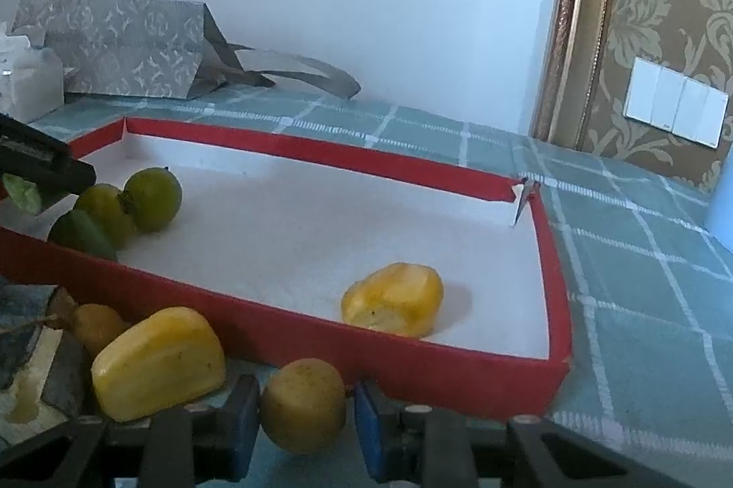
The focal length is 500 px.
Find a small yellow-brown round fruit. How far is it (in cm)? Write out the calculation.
Pixel: (302, 404)
Edges: (303, 358), (303, 454)
Apparent span = 454 - 358 = 96 px
Physical span ~ 2.8 cm
Depth = focal length * physical span / apparent span = 500 * 2.8 / 96 = 14.6 cm
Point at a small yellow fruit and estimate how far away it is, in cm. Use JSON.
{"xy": [95, 325], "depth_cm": 18.1}
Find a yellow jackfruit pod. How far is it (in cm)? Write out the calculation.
Pixel: (392, 298)
Edges: (349, 287), (440, 307)
Apparent span = sqrt((440 - 349)**2 + (307 - 287)**2) = 93 px
Physical span ~ 4.3 cm
Depth = focal length * physical span / apparent span = 500 * 4.3 / 93 = 23.1 cm
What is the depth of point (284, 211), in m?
0.32
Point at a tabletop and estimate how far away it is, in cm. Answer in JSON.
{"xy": [723, 376], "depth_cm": 21.3}
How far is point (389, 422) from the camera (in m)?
0.10
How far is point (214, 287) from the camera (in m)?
0.25
